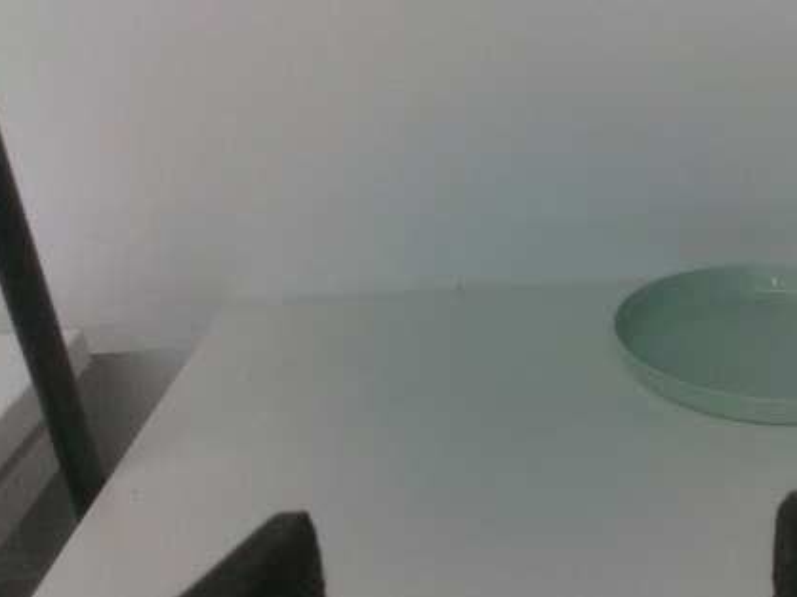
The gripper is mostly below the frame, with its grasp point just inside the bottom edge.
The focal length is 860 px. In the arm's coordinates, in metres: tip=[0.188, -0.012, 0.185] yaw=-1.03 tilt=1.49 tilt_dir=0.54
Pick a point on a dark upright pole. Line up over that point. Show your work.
Dark upright pole: pixel (12, 267)
Going straight down, the gripper lands: below the image
Error right in the image ≈ -0.227 m
Error up in the image ≈ 0.261 m
Image right, in the arm's axes = (cos(yaw), sin(yaw)) = (cos(-1.03), sin(-1.03)) = (0.515, -0.857)
Image up, in the arm's axes = (-sin(yaw), cos(yaw)) = (0.857, 0.515)
Move = error right · image right + error up · image up = -0.227 · (0.515, -0.857) + 0.261 · (0.857, 0.515) = (0.107, 0.329) m
Target = tip + move = (0.188, -0.012) + (0.107, 0.329) = (0.295, 0.317) m
Length of the move = √(0.107² + 0.329²) = 0.346 m
Already lined up (within 0.02 m)? 0.346 ≥ 0.02, so no
